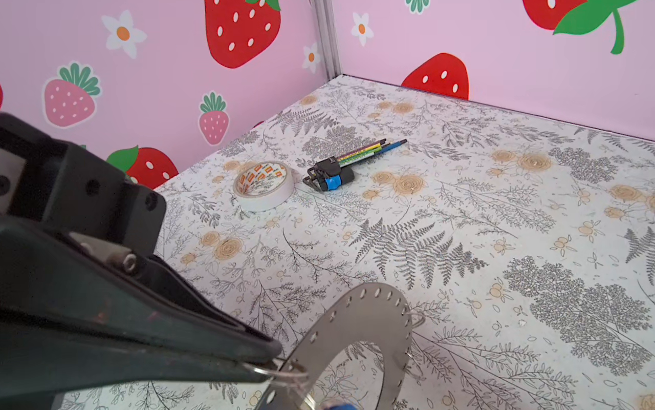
In this image, the depth of pixel <113, 348> is roughly 0.092 m.
The range from the camera to pixel <588, 249> is 0.354 m.
Between pixel <552, 353> and pixel <122, 210>, the object deeper in the scene is pixel <552, 353>.
By my estimate, pixel <335, 107> is 0.715 m from the camera.
